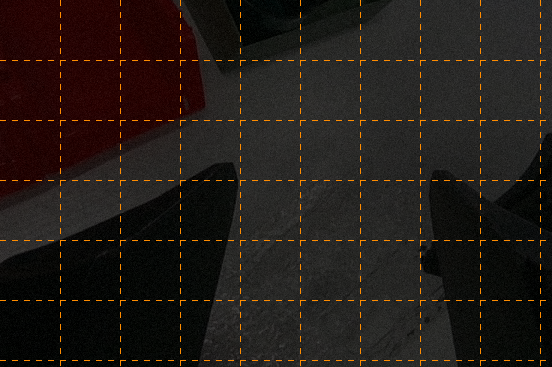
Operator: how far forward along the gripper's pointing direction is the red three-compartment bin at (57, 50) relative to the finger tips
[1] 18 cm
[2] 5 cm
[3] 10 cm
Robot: 1
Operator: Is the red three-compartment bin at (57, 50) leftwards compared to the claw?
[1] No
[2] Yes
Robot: 2
